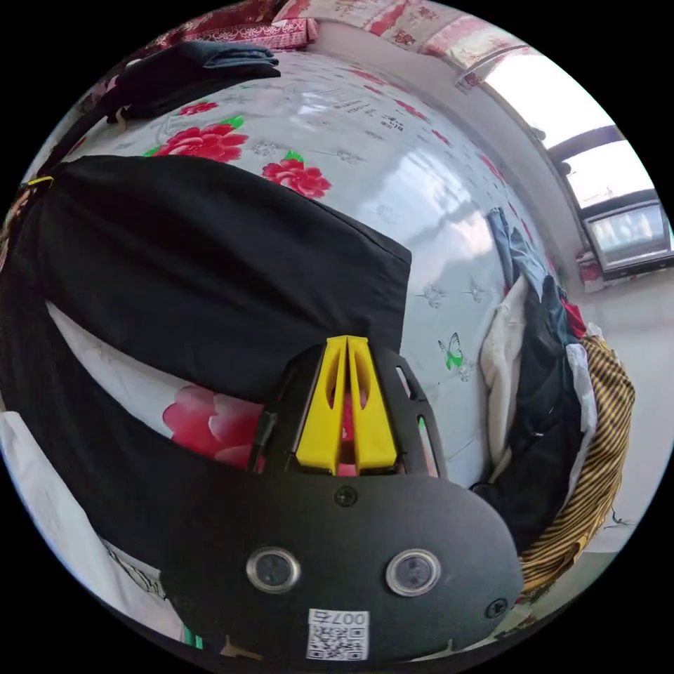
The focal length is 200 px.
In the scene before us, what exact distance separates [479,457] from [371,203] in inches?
15.96

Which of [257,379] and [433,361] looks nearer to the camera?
[257,379]

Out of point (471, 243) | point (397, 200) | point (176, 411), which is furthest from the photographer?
point (471, 243)

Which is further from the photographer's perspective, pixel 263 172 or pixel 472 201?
pixel 472 201

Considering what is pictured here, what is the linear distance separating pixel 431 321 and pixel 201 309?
233mm

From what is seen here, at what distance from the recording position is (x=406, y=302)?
20.5cm

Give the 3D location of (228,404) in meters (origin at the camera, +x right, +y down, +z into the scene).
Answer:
(-0.085, 0.046, 0.134)

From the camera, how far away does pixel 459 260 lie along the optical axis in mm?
257

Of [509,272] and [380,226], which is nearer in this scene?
[380,226]

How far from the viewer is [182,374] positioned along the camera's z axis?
0.120m

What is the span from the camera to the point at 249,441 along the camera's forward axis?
136mm

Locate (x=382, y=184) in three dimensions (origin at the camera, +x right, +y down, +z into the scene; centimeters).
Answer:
(6.3, -22.3, 21.9)

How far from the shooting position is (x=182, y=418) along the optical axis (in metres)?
0.119

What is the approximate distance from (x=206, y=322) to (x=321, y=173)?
214mm

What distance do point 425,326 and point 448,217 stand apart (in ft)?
0.729

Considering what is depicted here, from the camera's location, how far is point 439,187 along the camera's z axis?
0.277 m

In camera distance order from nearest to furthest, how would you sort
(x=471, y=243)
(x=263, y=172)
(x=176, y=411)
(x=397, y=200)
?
1. (x=176, y=411)
2. (x=263, y=172)
3. (x=397, y=200)
4. (x=471, y=243)

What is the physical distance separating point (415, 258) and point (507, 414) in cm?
28.0

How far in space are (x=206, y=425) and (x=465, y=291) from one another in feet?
1.141

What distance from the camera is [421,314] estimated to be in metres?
0.211

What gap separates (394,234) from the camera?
0.211m

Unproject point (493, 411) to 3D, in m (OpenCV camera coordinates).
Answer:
(0.239, 0.103, 0.235)

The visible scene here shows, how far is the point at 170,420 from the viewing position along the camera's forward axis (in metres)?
0.115
